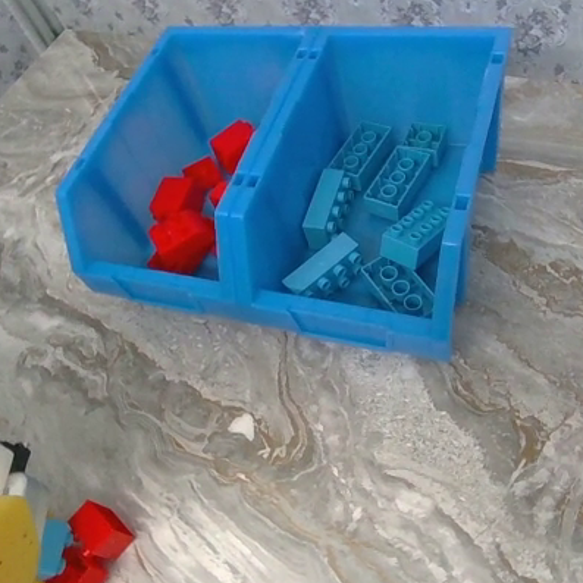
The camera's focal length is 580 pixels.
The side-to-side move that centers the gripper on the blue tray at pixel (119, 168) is 16 cm left.
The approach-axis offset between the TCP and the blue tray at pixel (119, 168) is 42 cm.
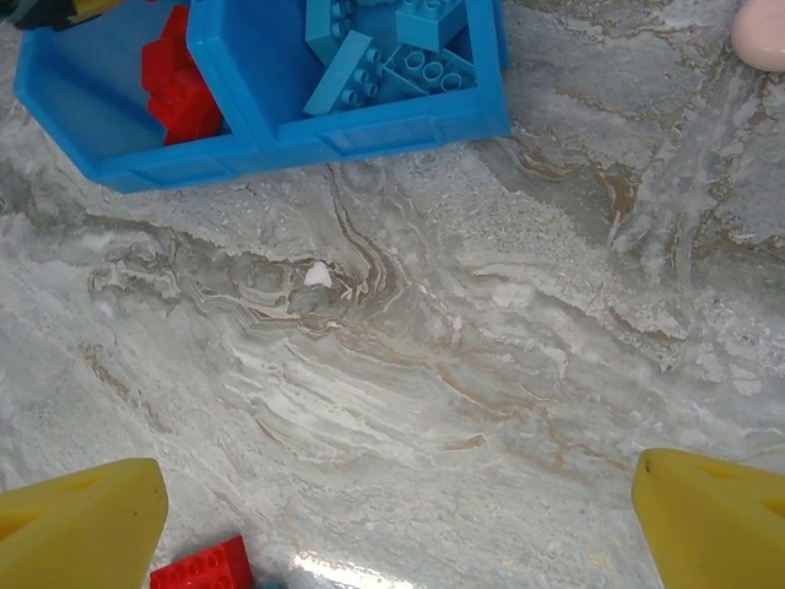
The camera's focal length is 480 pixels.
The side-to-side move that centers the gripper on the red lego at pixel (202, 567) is 12 cm left.
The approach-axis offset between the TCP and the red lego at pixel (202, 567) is 13 cm.
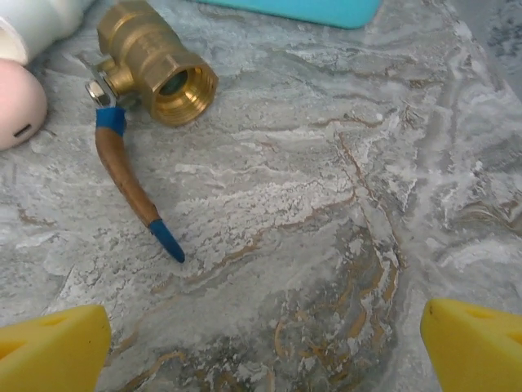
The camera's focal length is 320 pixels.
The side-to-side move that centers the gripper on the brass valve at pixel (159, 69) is 5 cm left.
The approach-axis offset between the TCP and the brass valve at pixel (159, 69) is 8 cm.
